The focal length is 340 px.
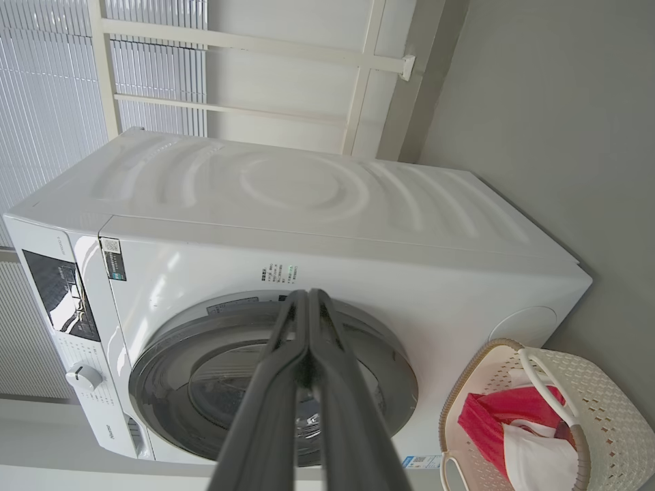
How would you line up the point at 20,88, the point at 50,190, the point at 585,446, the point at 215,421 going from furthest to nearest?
the point at 20,88
the point at 215,421
the point at 50,190
the point at 585,446

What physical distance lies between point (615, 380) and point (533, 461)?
17.2 cm

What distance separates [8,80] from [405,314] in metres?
1.686

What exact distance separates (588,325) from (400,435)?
15.26 inches

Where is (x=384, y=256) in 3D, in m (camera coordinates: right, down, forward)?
(0.079, 0.016, 0.482)

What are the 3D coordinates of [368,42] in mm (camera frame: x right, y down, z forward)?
(137, -687, 1203)

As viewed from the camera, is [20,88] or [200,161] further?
[20,88]

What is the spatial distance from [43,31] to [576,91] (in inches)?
64.44

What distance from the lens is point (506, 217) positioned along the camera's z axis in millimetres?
703

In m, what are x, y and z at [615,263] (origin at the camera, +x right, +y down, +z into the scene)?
(0.429, 0.028, 0.524)

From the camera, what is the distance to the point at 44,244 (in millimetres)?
402

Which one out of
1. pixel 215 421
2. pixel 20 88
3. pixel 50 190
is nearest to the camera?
pixel 50 190

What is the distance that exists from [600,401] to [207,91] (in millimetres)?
1385

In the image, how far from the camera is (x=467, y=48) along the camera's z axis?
1.031 m

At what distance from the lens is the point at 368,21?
119.8 cm

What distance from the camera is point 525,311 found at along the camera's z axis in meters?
0.533

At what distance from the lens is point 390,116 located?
4.497 ft

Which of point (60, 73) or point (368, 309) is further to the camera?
point (60, 73)

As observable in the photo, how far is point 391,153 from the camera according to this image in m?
1.332

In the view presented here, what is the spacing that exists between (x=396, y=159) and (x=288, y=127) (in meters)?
0.435

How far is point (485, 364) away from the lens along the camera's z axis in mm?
559

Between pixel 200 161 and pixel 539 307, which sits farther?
pixel 200 161

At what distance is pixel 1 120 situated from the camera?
1254 mm
